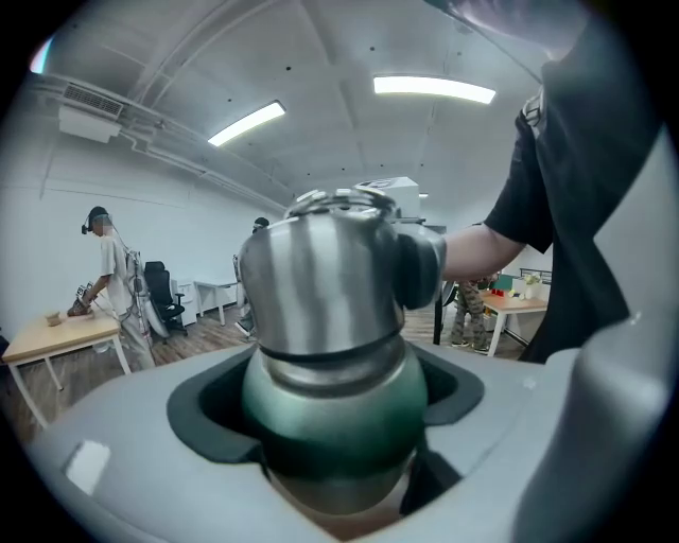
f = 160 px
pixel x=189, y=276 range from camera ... 248.9 centimeters
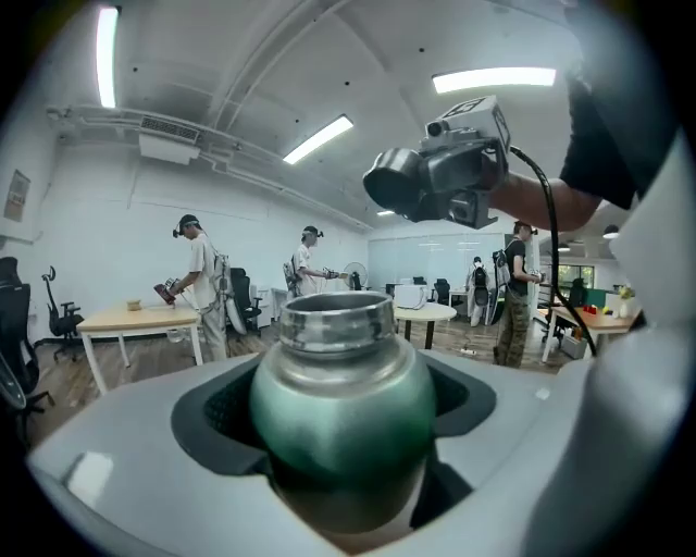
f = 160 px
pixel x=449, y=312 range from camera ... 159.1 centimeters
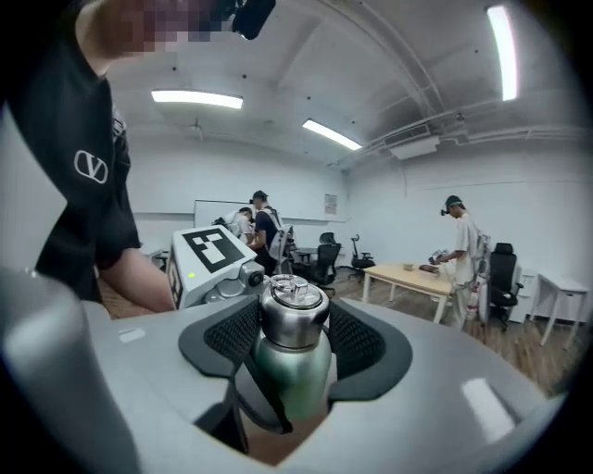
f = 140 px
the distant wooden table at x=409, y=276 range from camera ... 134.0 centimeters
